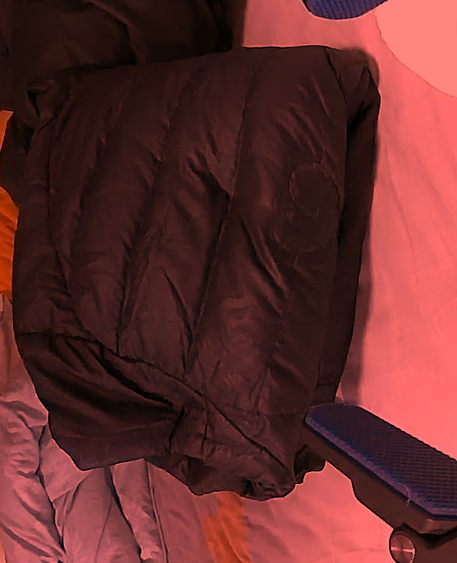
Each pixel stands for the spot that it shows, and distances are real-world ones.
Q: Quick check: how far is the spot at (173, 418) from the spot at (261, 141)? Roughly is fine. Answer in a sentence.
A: Between the spot at (173, 418) and the spot at (261, 141), the distance is 17 cm.
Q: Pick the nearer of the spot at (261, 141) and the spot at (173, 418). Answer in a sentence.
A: Measured from the camera, the closer of the spot at (261, 141) and the spot at (173, 418) is the spot at (261, 141).
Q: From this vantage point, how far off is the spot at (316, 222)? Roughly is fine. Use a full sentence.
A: The camera's distance to the spot at (316, 222) comes out to 22 cm.
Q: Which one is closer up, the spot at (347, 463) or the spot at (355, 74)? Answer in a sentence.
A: Between the spot at (347, 463) and the spot at (355, 74), the one more in the foreground is the spot at (347, 463).
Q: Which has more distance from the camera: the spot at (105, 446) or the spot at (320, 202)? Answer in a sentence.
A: Of the spot at (320, 202) and the spot at (105, 446), the one with the larger depth is the spot at (105, 446).
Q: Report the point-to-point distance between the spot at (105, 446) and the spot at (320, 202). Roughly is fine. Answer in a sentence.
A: The distance from the spot at (105, 446) to the spot at (320, 202) is 19 cm.
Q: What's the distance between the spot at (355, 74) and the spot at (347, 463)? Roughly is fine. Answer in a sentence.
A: The actual distance between the spot at (355, 74) and the spot at (347, 463) is close to 20 cm.
